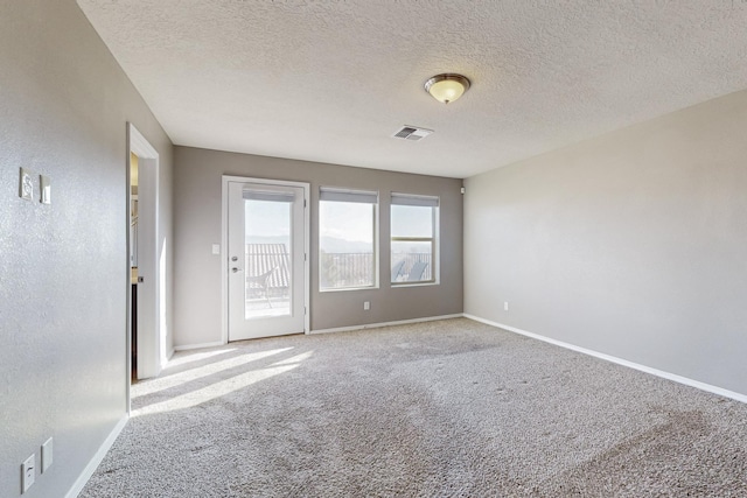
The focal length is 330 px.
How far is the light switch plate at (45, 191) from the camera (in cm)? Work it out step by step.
Edge pixels: (44, 175), (45, 204)
Physical size ≈ 12.1 cm
Size in the image = √((45 - 44)² + (204 - 175)²) = 29 px
Distance = focal length × physical size / size in the image = 330 × 12.1 / 29 = 137.7 cm
